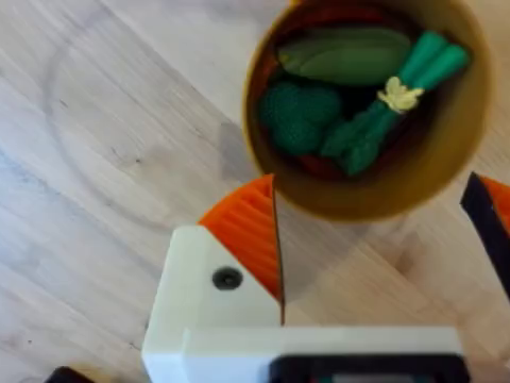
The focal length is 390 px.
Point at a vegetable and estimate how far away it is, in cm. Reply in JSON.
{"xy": [387, 96], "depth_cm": 25.5}
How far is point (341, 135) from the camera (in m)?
0.272
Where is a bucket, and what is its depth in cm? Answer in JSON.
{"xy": [367, 106], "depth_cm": 27.5}
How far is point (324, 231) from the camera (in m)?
0.336
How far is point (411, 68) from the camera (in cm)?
24.2
